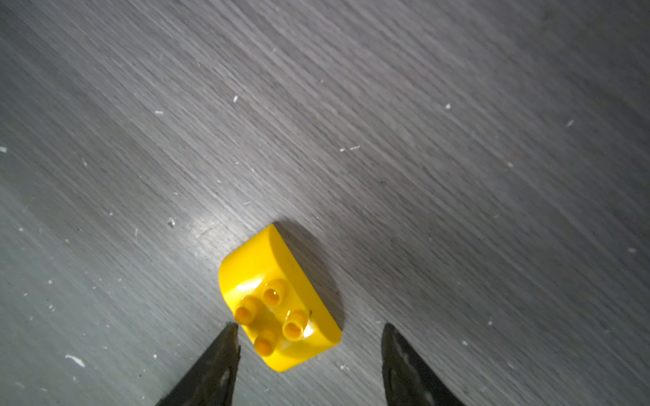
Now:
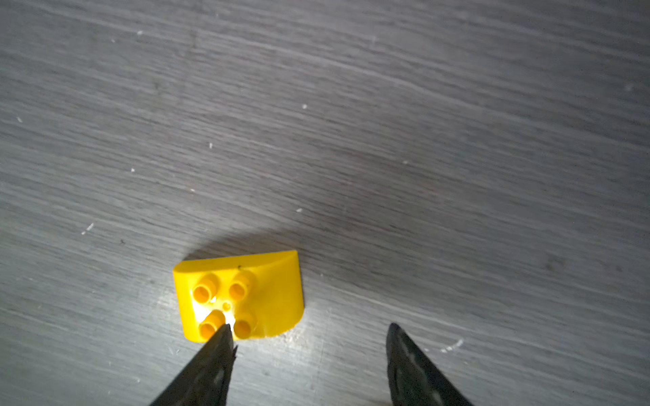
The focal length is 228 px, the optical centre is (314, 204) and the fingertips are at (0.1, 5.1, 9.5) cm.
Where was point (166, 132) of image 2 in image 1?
[521, 80]
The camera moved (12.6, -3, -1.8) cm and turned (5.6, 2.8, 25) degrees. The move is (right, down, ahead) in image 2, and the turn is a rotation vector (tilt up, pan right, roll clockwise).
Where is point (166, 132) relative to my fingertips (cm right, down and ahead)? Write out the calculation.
In image 1: (521, 80)
Lens distortion: small
Corrected for the turn = (521, 80) rotated by (-5.6, -2.8, -25) degrees = (431, 45)
Shift in x = 431 - 166 = 265 px
Pixels from centre = 431 - 314 = 117 px
Depth = (focal length × move right - pixels from centre × move ahead) / shift = (228 × 12.6 - 117 × (-1.8)) / 265 = (2872.8 - (-210.6)) / 265 = 3083.4 / 265 = 11.6 cm
Right of the camera ≈ -7.6 cm
Down from the camera ≈ -3.4 cm
Offset = (right, down, depth) - fingertips = (-7.6, -3.4, 11.6) - (0.1, 5.1, 9.5) = (-7.7, -8.5, 2.1) cm
Between the fingers? no
